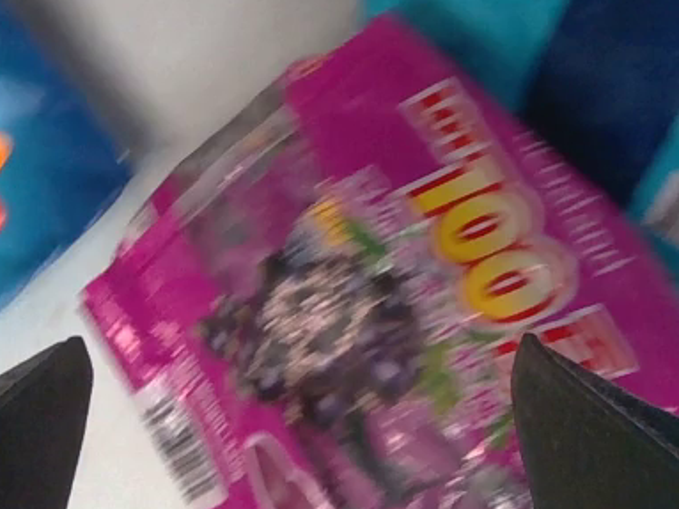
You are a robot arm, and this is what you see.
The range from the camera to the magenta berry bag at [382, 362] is 203 millimetres.
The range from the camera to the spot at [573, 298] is 178 millimetres.
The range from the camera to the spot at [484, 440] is 191 millimetres.
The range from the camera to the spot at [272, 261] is 216 millimetres.
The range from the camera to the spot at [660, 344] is 175 millimetres.
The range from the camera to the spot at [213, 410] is 236 millimetres.
